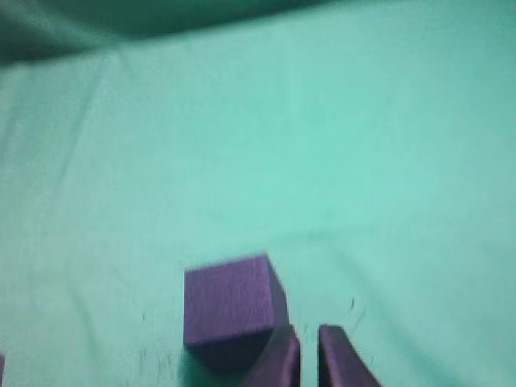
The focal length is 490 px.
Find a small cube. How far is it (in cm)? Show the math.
Pixel: (233, 300)
Opposite edges: (222, 264), (245, 369)
Span in the image = sqrt((245 - 222)^2 + (369 - 264)^2) = 107 px
Physical span: about 7.0 cm
Distance = focal length * physical span / span in the image = 490 * 7.0 / 107 = 32.1 cm
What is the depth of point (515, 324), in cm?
31.8
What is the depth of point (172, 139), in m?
0.51
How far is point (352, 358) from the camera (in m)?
0.10
